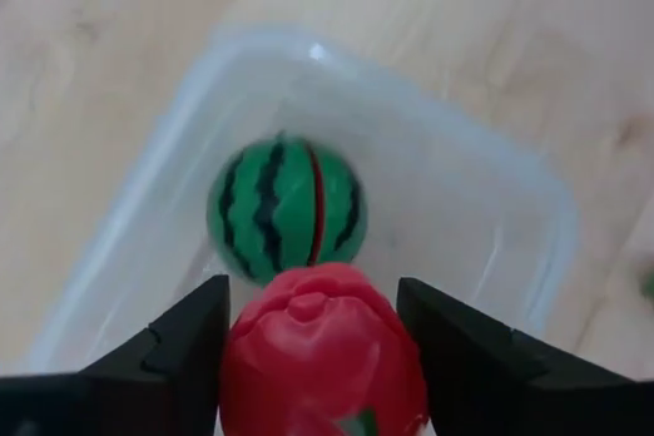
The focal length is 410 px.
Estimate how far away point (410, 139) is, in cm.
20.2
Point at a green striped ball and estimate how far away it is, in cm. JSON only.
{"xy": [286, 208], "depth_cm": 13.4}
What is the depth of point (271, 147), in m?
0.145
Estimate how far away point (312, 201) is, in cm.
13.5
